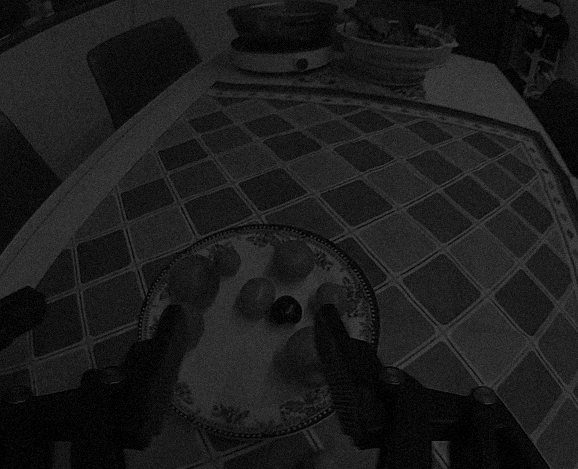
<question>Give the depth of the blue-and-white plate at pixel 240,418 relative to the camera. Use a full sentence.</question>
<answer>The blue-and-white plate at pixel 240,418 appears at a camera distance of 0.226 m.</answer>
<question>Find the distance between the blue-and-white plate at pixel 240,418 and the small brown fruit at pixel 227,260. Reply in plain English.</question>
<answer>Straight-line distance, the blue-and-white plate at pixel 240,418 to the small brown fruit at pixel 227,260: 0.149 m.</answer>
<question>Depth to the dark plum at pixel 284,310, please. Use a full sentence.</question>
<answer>The camera depth at the dark plum at pixel 284,310 is 0.280 m.</answer>
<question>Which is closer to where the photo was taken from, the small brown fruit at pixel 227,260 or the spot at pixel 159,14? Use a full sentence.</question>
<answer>Of the small brown fruit at pixel 227,260 and the spot at pixel 159,14, the camera is closer to the small brown fruit at pixel 227,260.</answer>
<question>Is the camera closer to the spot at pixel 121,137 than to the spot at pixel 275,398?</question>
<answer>No</answer>
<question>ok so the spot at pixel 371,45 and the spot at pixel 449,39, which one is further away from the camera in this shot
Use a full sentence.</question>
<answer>Of the spot at pixel 371,45 and the spot at pixel 449,39, the one farther from the camera is the spot at pixel 449,39.</answer>
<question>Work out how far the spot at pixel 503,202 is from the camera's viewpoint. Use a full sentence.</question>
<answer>The camera sees the spot at pixel 503,202 at a depth of 0.398 m.</answer>
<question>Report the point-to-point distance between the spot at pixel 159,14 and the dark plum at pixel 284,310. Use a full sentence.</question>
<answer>Taking depth into account, the spot at pixel 159,14 and the dark plum at pixel 284,310 are 1.470 m apart.</answer>
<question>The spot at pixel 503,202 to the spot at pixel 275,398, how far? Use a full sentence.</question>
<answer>The spot at pixel 503,202 and the spot at pixel 275,398 sit about 0.390 m from each other.</answer>
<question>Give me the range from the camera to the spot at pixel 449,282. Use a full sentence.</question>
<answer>The distance between the lens and the spot at pixel 449,282 is 0.317 m.</answer>
